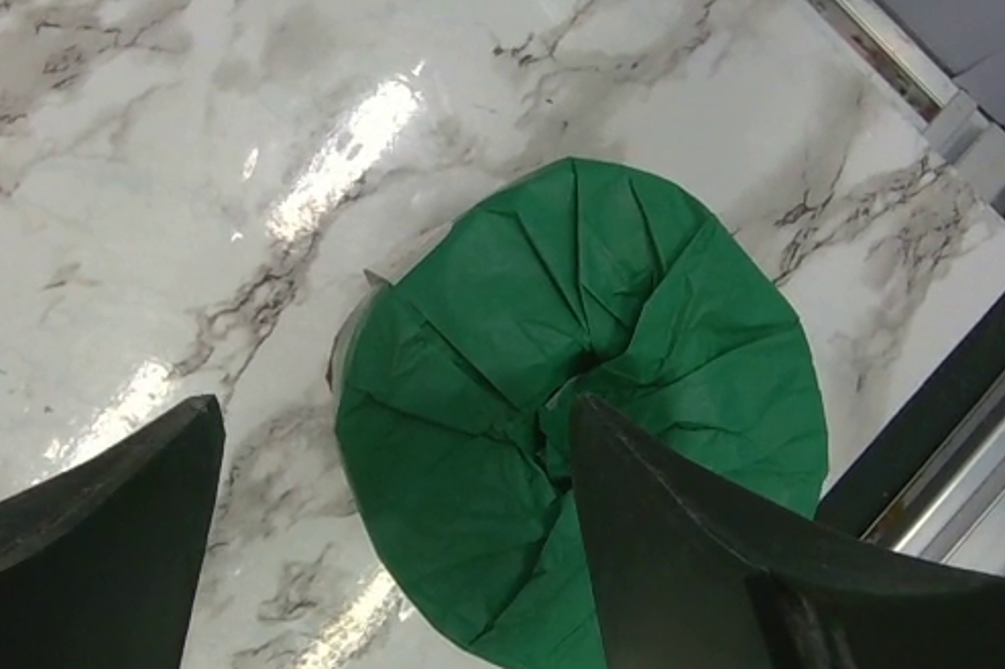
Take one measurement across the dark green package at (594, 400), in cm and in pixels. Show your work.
Real size ≈ 10.3 cm
Edges: (392, 570), (753, 267)
Size in the image = √((753 - 392)² + (570 - 267)²) = 471 px
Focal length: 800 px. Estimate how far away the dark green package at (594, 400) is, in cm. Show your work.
Depth = focal length · real size / size in the image = 800 · 10.3 / 471 = 17.5 cm
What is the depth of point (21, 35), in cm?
26.7
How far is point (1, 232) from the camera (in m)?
0.269
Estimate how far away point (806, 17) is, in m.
0.291
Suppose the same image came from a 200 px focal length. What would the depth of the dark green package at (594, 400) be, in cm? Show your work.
Depth = focal length · real size / size in the image = 200 · 10.3 / 471 = 4.4 cm
